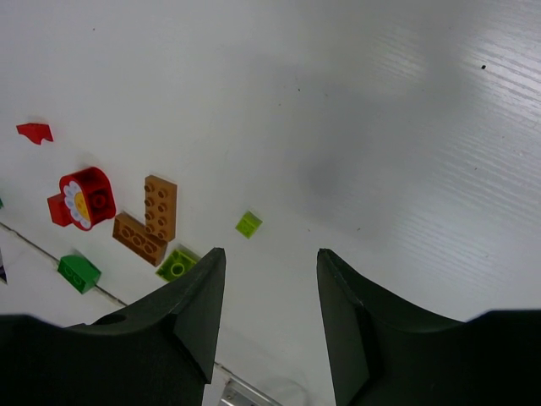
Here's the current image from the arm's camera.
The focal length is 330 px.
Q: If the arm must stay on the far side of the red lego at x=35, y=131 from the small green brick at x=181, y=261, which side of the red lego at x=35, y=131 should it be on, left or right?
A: left
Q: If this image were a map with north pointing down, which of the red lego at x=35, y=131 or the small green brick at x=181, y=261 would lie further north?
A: the small green brick
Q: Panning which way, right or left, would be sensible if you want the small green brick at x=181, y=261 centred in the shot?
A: left
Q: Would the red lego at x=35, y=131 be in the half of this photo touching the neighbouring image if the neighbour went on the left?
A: yes
